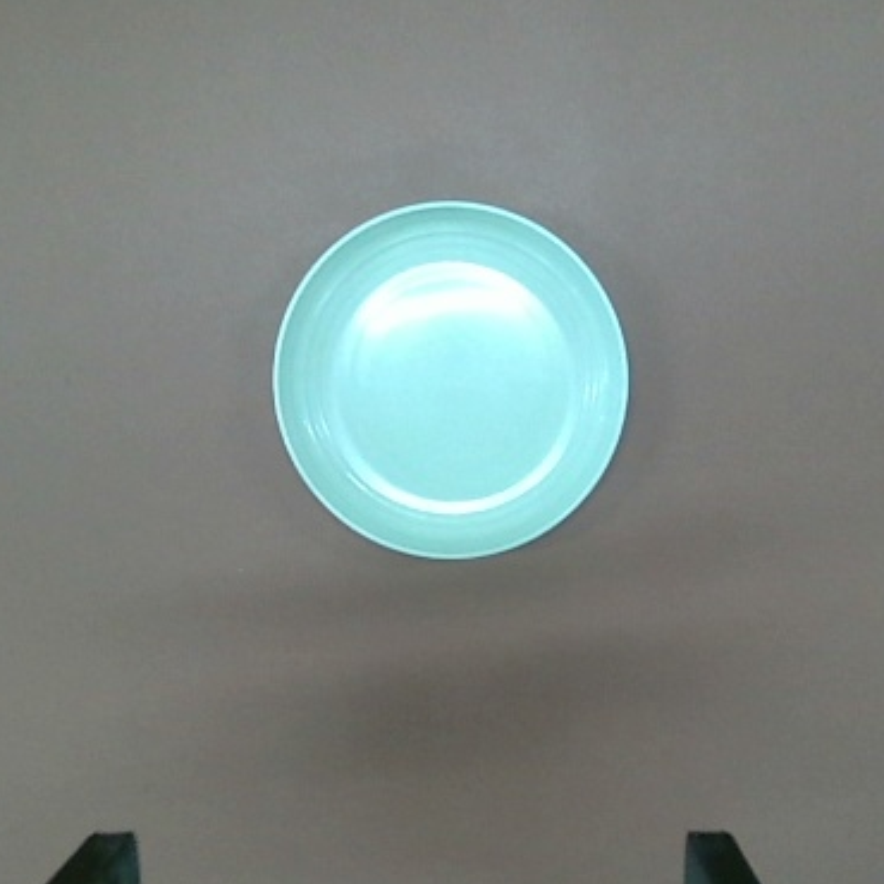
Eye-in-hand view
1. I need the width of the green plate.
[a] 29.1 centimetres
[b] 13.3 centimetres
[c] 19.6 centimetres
[c] 19.6 centimetres
